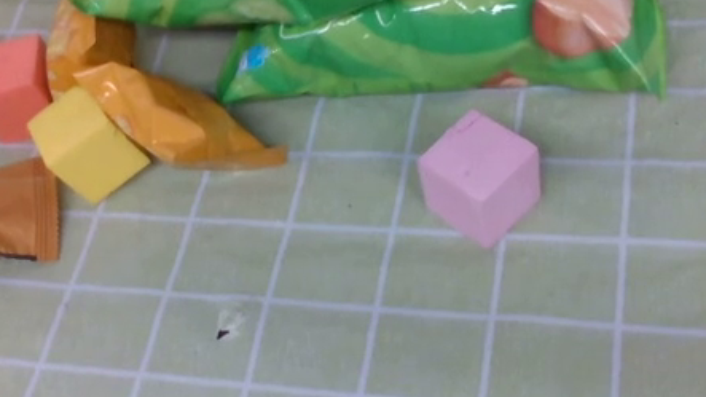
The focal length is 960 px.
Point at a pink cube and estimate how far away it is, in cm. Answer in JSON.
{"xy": [480, 171], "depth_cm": 38.2}
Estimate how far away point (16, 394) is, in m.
0.413
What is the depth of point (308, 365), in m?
0.391
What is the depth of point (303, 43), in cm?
43.3
